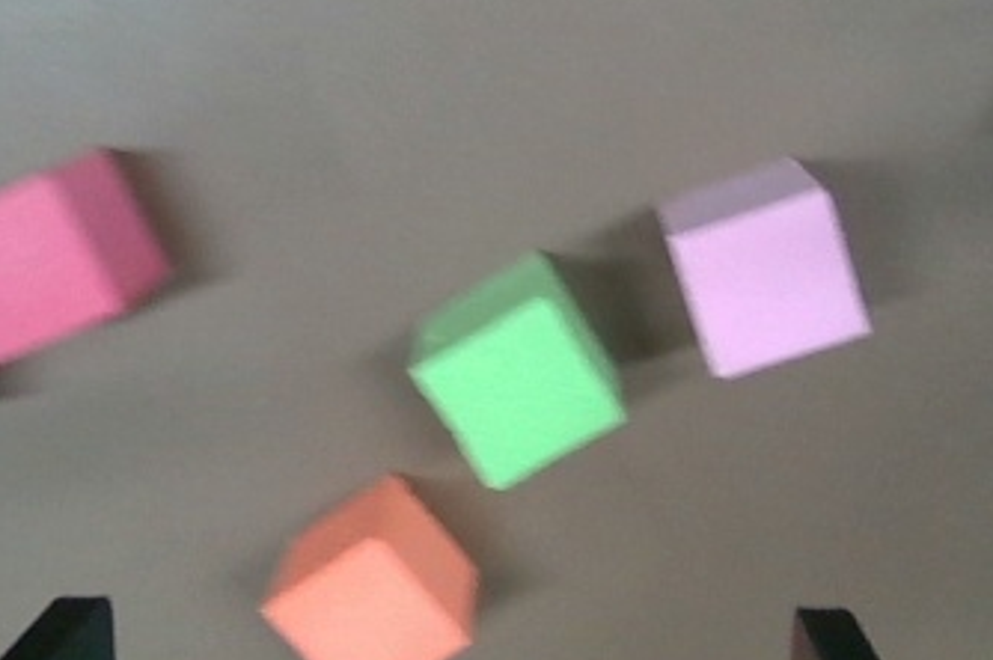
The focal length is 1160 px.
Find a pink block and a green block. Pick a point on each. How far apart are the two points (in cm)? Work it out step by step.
Pink block: at (46, 260), depth ≈ 43.7 cm
Green block: at (512, 367), depth ≈ 44.6 cm
Difference across the image ≈ 18.2 cm
Depth difference = 44.6 - 43.7 = 0.9 cm
Straight-line distance = sqrt(difference across the image^2 + depth difference^2) = sqrt(18.2^2 + 0.9^2) = 18.2 cm
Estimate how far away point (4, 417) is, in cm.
51.8
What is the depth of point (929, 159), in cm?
48.5
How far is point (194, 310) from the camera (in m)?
0.505
